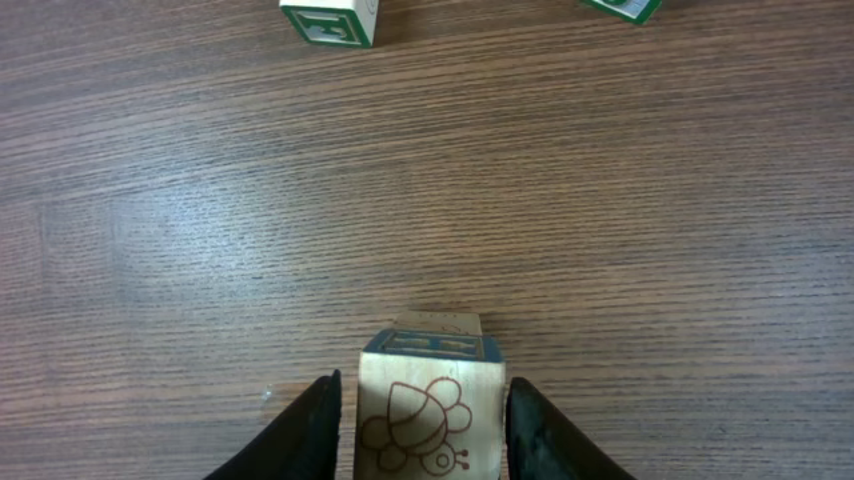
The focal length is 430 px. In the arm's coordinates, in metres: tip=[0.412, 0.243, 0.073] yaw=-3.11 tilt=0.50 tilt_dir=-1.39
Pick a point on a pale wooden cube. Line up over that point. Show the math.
Pale wooden cube: at (431, 372)
Spot straight below the gripper: (422, 397)
Error right in the image: about 0.002 m
Error up in the image: about 0.008 m
Image right, in the arm's axes = (cos(yaw), sin(yaw)) = (cos(-3.11), sin(-3.11)) = (-1.000, -0.032)
Image up, in the arm's axes = (-sin(yaw), cos(yaw)) = (0.032, -1.000)
Move = error right * image right + error up * image up = 0.002 * (-1.000, -0.032) + 0.008 * (0.032, -1.000) = (-0.002, -0.008) m
Target = tip + move = (0.412, 0.243) + (-0.002, -0.008) = (0.410, 0.235) m
Length of the move = sqrt((-0.002)^2 + (-0.008)^2) = 0.008 m
Lined up to begin with (within 0.02 m)? 0.008 < 0.02, so yes
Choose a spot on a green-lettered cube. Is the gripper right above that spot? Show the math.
Green-lettered cube: at (334, 22)
Spot straight below the gripper: (422, 397)
Error right in the image: about -0.042 m
Error up in the image: about 0.125 m
Image right, in the arm's axes = (cos(yaw), sin(yaw)) = (cos(-3.11), sin(-3.11)) = (-1.000, -0.032)
Image up, in the arm's axes = (-sin(yaw), cos(yaw)) = (0.032, -1.000)
Move = error right * image right + error up * image up = -0.042 * (-1.000, -0.032) + 0.125 * (0.032, -1.000) = (0.046, -0.124) m
Target = tip + move = (0.412, 0.243) + (0.046, -0.124) = (0.458, 0.119) m
Length of the move = sqrt(0.046^2 + (-0.124)^2) = 0.132 m
Lined up (within 0.02 m)? 0.132 >= 0.02, so no
